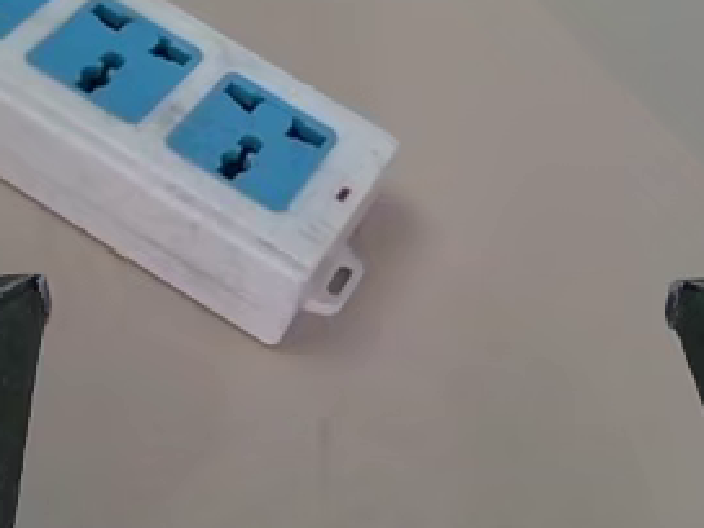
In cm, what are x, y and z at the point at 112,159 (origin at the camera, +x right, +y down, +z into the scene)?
(-5.9, -2.6, 24.7)

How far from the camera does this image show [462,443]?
268 millimetres

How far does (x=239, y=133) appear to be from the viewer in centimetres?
26.3

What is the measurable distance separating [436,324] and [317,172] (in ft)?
0.183

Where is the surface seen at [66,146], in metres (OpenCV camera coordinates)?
(-0.071, -0.029, 0.249)

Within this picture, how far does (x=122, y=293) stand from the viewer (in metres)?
0.260

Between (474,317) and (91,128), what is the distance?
118 mm

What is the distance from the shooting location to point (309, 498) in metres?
0.248

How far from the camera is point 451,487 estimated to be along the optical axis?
261 millimetres

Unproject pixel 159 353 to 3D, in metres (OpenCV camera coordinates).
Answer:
(-0.048, 0.022, 0.255)

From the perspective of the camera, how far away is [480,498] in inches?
10.29

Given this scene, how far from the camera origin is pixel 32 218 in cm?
26.3

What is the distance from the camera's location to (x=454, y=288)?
0.967 ft

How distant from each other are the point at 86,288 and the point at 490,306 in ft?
0.371

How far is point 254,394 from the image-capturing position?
0.844 ft
